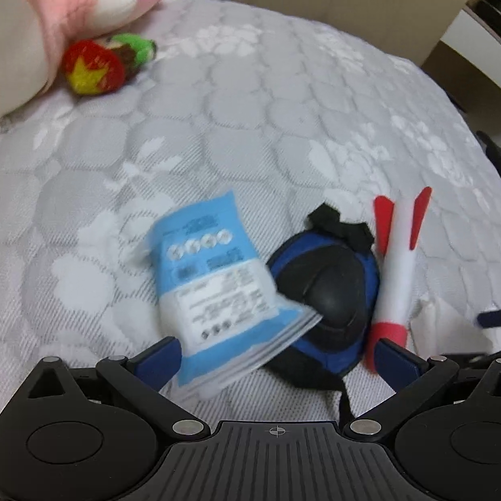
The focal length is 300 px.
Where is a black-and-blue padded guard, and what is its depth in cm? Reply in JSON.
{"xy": [329, 291], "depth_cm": 21.0}
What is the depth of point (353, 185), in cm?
30.2
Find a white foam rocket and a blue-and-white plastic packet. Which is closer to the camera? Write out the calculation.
White foam rocket: pixel (397, 263), depth ~ 24.0 cm
Blue-and-white plastic packet: pixel (212, 283), depth ~ 16.2 cm
Comparison: 16.2 < 24.0
Closer to the camera: blue-and-white plastic packet
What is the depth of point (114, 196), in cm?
20.6
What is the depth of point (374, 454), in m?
0.051
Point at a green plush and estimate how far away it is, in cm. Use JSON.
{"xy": [135, 49], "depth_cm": 23.7}
